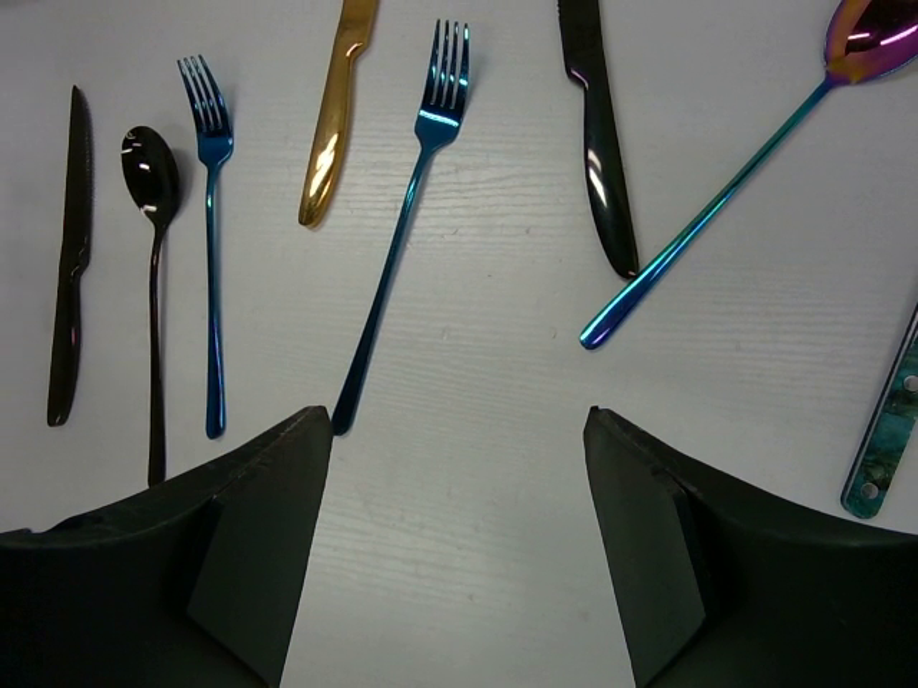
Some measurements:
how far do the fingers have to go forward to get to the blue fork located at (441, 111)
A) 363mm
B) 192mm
B
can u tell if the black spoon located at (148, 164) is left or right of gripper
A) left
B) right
A
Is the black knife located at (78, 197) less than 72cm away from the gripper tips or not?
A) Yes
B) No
A
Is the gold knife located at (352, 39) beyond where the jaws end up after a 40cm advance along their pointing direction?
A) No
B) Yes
A
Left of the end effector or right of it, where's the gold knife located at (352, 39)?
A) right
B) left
B
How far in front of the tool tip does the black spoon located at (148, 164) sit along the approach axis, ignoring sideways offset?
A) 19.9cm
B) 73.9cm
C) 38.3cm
A
